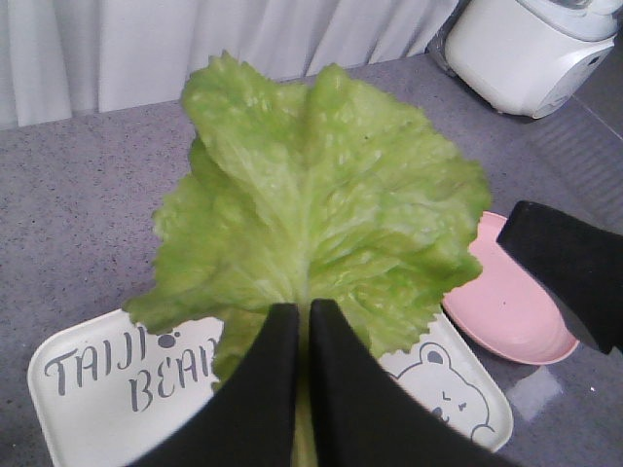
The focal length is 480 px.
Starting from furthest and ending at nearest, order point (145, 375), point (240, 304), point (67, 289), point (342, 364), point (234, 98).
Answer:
point (67, 289)
point (145, 375)
point (234, 98)
point (240, 304)
point (342, 364)

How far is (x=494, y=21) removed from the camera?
73.4cm

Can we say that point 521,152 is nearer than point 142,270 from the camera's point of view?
No

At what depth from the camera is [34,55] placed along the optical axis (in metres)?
0.453

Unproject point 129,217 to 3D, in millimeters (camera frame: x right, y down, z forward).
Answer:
(-178, 4, 504)

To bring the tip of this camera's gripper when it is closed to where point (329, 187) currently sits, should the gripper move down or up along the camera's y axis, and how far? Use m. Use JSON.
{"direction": "up", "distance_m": 0.038}

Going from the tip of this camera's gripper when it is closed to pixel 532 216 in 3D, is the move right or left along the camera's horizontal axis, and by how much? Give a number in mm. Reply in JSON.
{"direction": "right", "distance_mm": 95}

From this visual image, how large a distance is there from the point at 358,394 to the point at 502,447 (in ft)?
1.566

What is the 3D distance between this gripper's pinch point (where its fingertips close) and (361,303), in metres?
0.030

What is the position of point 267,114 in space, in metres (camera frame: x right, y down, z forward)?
(-0.011, -0.032, 0.157)

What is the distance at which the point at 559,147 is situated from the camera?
2.723 ft

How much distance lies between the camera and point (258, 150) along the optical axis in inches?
5.71

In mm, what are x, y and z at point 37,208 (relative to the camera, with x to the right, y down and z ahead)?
(-260, -5, 479)

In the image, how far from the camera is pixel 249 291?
129 millimetres

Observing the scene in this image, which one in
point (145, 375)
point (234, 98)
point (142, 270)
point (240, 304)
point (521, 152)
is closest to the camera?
point (240, 304)

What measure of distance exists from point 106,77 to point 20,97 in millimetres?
87

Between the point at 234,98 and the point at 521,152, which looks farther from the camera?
the point at 521,152

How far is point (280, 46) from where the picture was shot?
2.206 ft

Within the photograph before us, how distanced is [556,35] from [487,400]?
1.717 feet

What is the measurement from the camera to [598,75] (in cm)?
93.3

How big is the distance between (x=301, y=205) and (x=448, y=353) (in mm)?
421

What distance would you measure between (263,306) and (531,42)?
2.402 feet

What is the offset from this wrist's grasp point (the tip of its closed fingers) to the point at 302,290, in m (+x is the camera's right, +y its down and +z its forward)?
(0.000, -0.010, 0.006)

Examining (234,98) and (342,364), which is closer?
(342,364)

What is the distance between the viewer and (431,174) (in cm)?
15.7

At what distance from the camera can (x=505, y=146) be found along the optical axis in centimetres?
78.6

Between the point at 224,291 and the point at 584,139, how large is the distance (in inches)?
36.18
